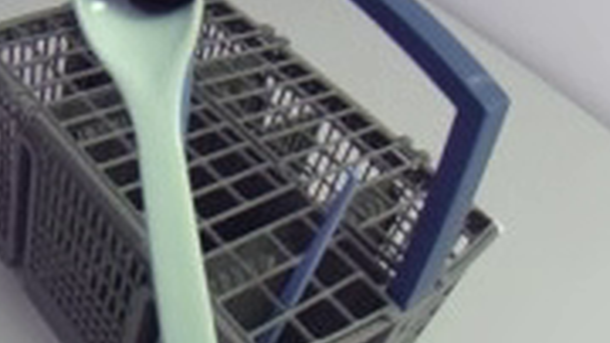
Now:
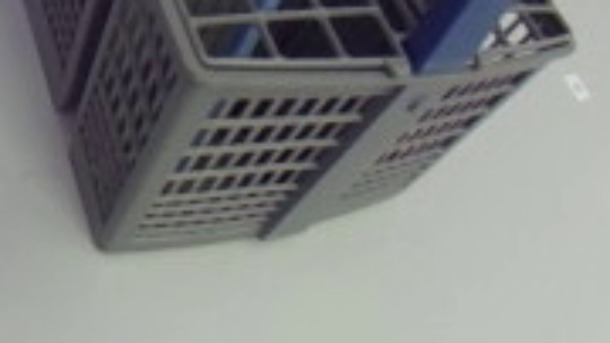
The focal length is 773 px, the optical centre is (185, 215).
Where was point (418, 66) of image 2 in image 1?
[404, 305]
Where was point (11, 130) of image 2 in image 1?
out of view
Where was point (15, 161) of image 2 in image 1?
out of view
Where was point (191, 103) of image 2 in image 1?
out of view
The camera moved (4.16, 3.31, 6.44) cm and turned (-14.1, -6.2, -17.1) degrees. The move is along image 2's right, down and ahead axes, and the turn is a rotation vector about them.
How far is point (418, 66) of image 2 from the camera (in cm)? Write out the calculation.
Same point in image 1: (404, 305)
Lens distortion: too large to triangulate
Depth: about 19.7 cm
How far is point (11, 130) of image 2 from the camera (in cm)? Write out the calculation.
Same point in image 1: out of view, so can't triangulate
Depth: about 29.3 cm
